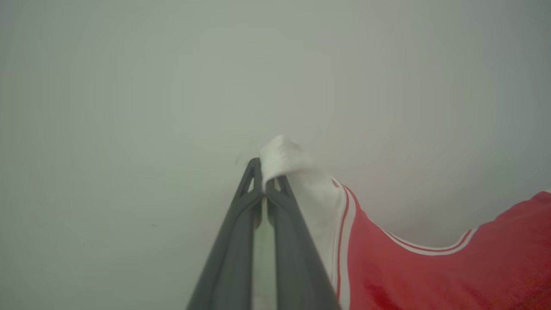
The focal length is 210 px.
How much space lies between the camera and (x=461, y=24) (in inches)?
11.60

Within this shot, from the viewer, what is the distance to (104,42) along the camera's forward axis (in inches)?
8.45

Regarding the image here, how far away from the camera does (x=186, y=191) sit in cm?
26.5

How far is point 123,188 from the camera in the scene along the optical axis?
0.842 ft

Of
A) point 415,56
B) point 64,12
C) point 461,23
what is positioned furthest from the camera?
point 461,23

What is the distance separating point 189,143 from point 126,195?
0.107 meters

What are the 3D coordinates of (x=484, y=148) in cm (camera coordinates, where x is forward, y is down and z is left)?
(29.5, -0.1, -30.8)

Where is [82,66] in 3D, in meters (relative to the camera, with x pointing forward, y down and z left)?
(0.218, -0.089, 0.206)

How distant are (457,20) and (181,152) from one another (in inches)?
16.88

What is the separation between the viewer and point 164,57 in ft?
0.736

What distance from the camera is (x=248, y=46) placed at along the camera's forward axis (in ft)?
0.755

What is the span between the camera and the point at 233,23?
0.733 ft

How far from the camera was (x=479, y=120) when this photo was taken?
0.283 metres

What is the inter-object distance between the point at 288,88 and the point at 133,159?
20.2cm

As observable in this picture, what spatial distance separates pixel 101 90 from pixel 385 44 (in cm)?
33.2

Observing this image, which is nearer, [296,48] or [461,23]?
[296,48]
